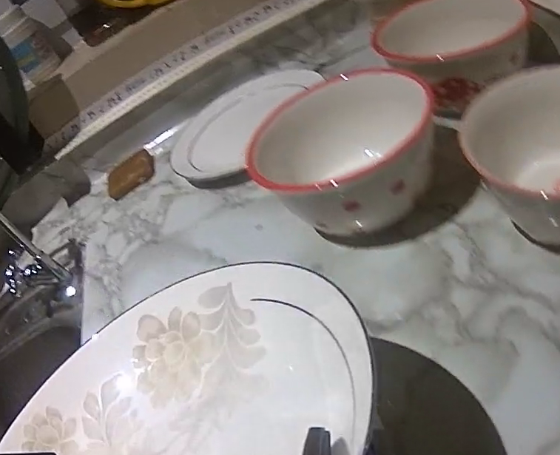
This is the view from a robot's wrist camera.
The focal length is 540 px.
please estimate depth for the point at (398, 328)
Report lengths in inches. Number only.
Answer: 11.2
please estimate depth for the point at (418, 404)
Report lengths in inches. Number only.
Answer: 9.8
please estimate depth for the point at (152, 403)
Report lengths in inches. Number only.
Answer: 9.0
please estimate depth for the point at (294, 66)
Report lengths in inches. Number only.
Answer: 22.4
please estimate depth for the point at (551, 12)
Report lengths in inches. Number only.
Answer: 14.2
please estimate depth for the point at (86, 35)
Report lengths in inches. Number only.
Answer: 21.6
